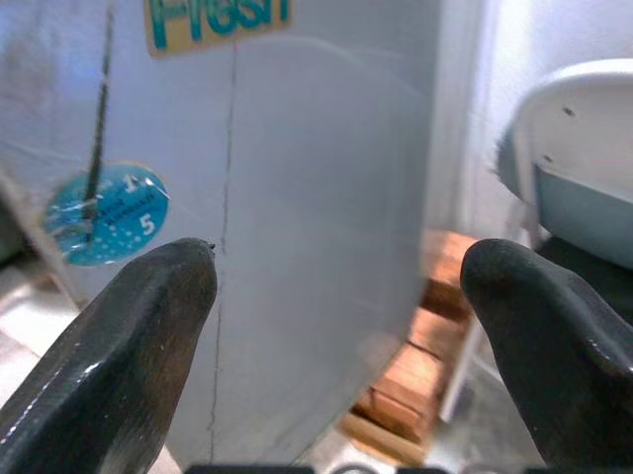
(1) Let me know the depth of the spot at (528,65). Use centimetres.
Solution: 80 centimetres from the camera.
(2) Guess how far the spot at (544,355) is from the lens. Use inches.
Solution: Roughly 3 inches.
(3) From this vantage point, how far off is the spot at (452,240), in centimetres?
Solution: Approximately 100 centimetres.
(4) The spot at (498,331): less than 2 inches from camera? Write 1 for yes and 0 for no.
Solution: 0
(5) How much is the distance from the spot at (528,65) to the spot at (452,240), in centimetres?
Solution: About 42 centimetres.
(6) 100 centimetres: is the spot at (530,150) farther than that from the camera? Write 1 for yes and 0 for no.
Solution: 0
